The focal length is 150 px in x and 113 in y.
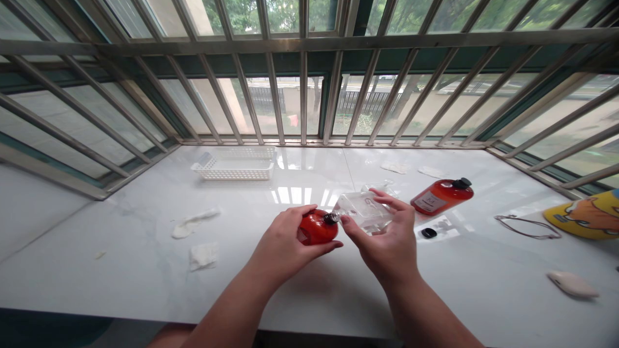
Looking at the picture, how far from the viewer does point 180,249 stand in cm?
33.2

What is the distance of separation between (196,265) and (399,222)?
41.0cm

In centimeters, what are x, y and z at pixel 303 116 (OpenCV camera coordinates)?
(-2.4, -29.2, 57.4)

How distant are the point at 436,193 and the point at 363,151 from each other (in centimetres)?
38.5

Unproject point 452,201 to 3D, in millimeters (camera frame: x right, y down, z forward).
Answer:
(326, 84, 368)

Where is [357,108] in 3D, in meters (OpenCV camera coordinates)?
(0.172, -0.314, 0.549)

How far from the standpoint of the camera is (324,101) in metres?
0.58

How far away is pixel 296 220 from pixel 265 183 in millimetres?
286

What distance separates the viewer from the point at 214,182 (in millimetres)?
504

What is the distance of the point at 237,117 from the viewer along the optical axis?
1.96 meters

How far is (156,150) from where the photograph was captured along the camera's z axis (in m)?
0.63

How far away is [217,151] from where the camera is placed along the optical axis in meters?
0.56

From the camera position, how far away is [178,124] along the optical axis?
644mm

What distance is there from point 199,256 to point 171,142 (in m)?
0.70

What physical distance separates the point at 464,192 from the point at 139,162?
1040mm

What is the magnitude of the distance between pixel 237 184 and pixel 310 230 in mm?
356

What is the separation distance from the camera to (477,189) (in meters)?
0.76

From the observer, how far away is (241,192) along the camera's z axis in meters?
0.46
